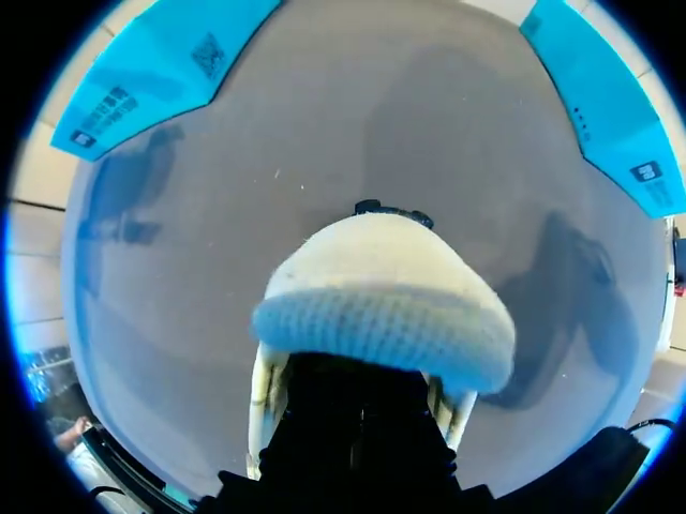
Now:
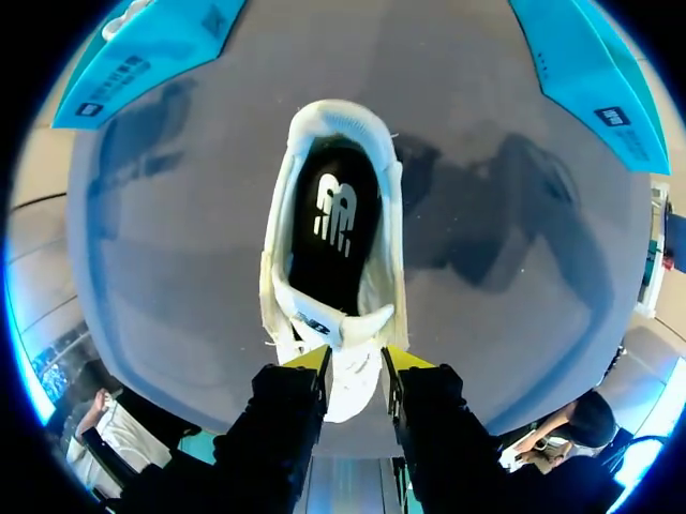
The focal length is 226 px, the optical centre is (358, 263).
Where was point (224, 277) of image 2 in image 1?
[206, 389]
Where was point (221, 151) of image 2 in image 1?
[199, 233]
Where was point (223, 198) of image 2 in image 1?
[201, 298]
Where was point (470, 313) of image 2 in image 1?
[501, 430]
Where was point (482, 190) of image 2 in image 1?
[531, 295]
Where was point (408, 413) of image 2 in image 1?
on the gripper
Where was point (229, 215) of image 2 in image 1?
[209, 322]
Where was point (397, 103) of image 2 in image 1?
[433, 182]
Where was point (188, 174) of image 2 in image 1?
[163, 254]
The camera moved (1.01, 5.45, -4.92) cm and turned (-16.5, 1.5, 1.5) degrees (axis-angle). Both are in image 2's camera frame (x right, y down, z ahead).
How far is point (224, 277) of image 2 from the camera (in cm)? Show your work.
In image 1: (206, 389)
Lens distortion: too large to triangulate
Depth ≈ 21.6 cm
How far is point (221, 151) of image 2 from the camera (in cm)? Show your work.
In image 1: (199, 233)
Lens distortion: too large to triangulate
Depth ≈ 17.9 cm
